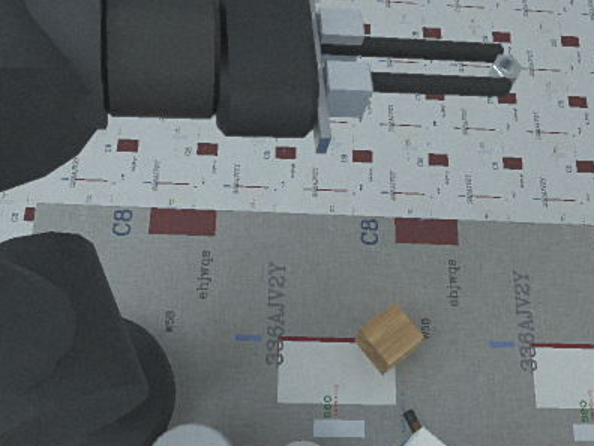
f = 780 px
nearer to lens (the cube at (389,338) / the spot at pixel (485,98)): The cube at (389,338)
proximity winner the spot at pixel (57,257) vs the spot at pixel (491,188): The spot at pixel (57,257)
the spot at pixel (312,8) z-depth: 44.7 cm
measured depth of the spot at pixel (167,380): 68.4 cm
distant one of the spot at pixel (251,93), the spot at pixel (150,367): The spot at pixel (150,367)
